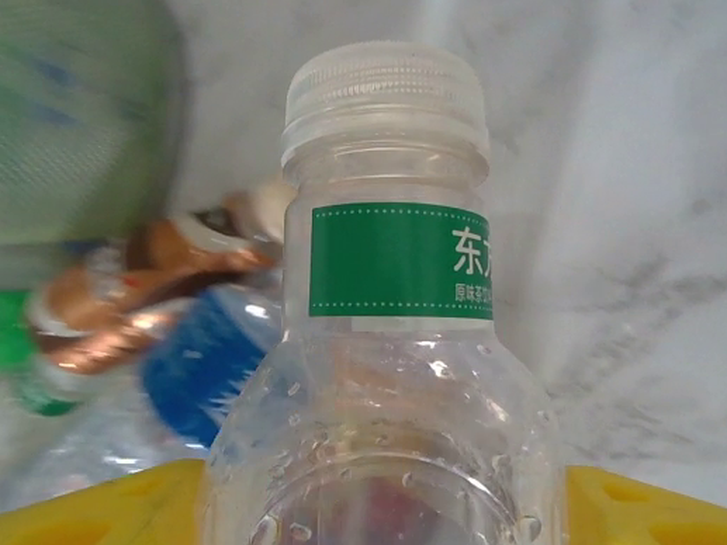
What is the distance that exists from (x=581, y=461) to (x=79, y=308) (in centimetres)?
23.2

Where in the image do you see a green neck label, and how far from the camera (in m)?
[401, 261], 0.088 m

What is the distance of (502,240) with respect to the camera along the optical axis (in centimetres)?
21.2

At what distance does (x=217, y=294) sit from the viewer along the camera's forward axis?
222 millimetres

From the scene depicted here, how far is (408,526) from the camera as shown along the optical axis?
7.5 centimetres

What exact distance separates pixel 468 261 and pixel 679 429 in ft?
0.43

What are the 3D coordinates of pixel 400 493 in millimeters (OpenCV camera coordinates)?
(5, 31, 76)

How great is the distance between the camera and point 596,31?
0.20 metres

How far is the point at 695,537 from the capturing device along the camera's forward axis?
6.8cm

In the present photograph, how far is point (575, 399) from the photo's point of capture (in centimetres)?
19.3

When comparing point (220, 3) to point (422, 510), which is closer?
point (422, 510)

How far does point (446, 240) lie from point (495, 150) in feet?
0.46

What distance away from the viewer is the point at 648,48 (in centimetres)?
18.7

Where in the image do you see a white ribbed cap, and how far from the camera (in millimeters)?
(383,93), 93 millimeters

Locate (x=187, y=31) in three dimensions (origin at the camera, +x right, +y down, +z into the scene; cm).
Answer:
(-10.4, -14.3, 33.0)

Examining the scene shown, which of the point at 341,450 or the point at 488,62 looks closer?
the point at 341,450

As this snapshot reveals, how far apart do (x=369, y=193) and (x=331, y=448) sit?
0.04 m

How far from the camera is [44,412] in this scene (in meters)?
0.33

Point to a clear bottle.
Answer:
(383, 360)
